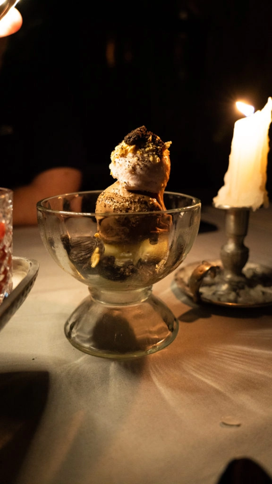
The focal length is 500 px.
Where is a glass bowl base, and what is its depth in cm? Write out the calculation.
Location: (121, 327)
Edge pixels: (64, 329), (177, 326)
Size in pixels = sqrt((177 - 64)^2 + (329 - 326)^2) = 113 px
Physical size: about 7.4 cm
Distance = focal length * physical size / size in pixels = 500 * 7.4 / 113 = 32.7 cm
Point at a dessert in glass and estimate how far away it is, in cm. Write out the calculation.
Location: (122, 250)
Edge pixels: (109, 357), (138, 128)
Size in pixels = sqrt((138 - 109)^2 + (357 - 128)^2) = 231 px
Physical size: about 14.6 cm
Distance = focal length * physical size / size in pixels = 500 * 14.6 / 231 = 31.6 cm
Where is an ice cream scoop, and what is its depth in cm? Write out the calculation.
Location: (135, 188)
Edge pixels: (123, 243), (148, 132)
Size in pixels = sqrt((148 - 123)^2 + (243 - 132)^2) = 114 px
Physical size: about 7.2 cm
Distance = focal length * physical size / size in pixels = 500 * 7.2 / 114 = 31.6 cm
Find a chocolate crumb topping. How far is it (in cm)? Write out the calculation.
Location: (142, 138)
Edge pixels: (124, 136), (163, 142)
Size in pixels = sqrt((163 - 124)^2 + (142 - 136)^2) = 39 px
Physical size: about 2.5 cm
Distance = focal length * physical size / size in pixels = 500 * 2.5 / 39 = 32.1 cm
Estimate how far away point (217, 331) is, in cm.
34.1
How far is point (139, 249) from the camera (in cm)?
31.0
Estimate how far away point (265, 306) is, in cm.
37.1
